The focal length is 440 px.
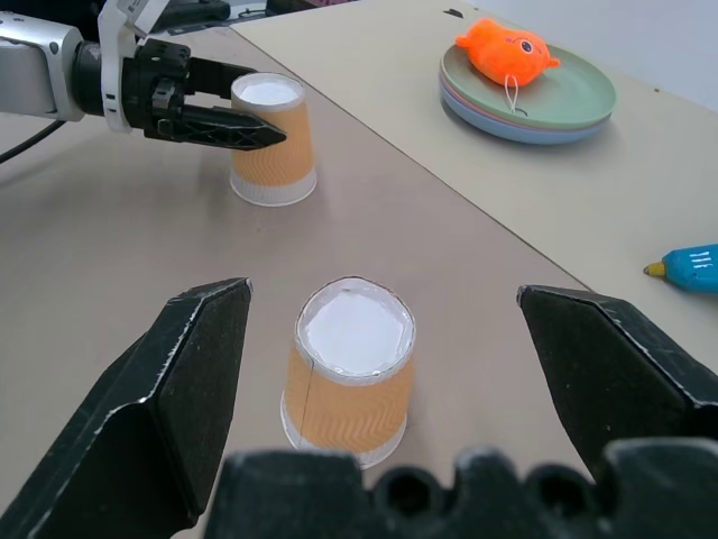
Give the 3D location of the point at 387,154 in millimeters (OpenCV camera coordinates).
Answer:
(30, -109, 436)

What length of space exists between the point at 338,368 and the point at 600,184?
36.9 cm

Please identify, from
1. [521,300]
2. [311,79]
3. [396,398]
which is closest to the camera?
[521,300]

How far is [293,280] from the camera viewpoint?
1.035 ft

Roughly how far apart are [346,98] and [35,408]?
1.346 ft

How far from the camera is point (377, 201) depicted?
385mm

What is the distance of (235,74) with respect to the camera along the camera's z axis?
1.161 feet

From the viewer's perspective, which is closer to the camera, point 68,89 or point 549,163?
point 68,89

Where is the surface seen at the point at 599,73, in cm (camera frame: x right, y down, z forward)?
(27.6, -21.9, 50.5)

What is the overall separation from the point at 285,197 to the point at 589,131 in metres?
0.316

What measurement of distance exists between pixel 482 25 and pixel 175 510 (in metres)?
0.571

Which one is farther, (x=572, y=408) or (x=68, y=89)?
(x=68, y=89)

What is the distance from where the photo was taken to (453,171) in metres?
0.424

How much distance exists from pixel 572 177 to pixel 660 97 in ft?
0.872

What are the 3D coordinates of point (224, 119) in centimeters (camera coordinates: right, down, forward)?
(-9.1, -10.1, 30.7)

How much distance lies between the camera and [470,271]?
0.338 meters

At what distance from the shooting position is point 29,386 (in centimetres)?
24.4

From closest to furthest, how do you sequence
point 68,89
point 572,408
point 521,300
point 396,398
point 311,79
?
point 572,408
point 521,300
point 396,398
point 68,89
point 311,79

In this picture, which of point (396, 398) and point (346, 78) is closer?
point (396, 398)

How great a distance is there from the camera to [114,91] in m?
0.286

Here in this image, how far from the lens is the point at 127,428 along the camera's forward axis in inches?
2.22

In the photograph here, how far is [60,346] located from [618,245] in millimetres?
415

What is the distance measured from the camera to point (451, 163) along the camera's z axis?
0.432 m
